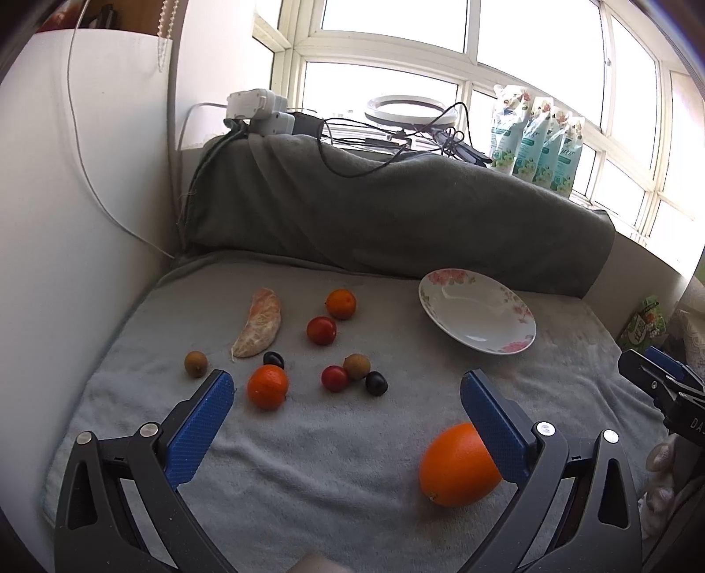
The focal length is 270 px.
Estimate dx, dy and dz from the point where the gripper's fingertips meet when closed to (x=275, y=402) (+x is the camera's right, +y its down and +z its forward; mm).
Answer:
(-61, 59, 83)

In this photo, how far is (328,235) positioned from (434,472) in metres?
0.330

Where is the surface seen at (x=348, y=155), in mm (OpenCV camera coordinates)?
(1, -171, 306)

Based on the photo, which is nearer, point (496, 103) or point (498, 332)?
point (498, 332)

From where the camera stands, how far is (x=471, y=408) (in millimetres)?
95

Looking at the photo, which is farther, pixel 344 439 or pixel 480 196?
pixel 480 196

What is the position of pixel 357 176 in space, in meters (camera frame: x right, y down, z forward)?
(0.013, -0.141, 0.308)

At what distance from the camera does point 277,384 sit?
8.48 inches

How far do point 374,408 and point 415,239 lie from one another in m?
0.248

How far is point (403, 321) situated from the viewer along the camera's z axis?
34.1 cm

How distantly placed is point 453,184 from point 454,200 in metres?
0.023

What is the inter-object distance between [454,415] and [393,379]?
0.243ft

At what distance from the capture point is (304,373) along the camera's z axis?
262mm

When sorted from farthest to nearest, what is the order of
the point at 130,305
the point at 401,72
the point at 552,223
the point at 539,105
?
the point at 401,72 > the point at 539,105 > the point at 552,223 > the point at 130,305

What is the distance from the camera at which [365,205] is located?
0.350 metres

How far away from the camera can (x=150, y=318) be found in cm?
28.6

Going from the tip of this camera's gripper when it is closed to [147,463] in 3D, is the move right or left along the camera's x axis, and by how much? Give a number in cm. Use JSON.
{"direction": "left", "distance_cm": 5.4}

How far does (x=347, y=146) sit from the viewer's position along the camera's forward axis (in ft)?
1.192

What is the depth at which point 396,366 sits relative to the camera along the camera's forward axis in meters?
0.280

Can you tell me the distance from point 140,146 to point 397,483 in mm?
486

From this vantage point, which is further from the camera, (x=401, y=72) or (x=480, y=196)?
(x=401, y=72)

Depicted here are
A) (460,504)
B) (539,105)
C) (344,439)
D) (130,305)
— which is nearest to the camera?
(460,504)

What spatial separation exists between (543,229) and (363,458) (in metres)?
0.441

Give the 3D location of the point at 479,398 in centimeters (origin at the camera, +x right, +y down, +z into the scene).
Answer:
(5.1, 4.0, 8.9)

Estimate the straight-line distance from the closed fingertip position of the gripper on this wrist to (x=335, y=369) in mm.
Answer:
121

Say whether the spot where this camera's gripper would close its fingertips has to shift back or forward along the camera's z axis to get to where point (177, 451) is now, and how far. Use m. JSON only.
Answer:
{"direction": "back", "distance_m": 0.071}

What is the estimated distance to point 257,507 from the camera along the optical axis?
14.4 centimetres
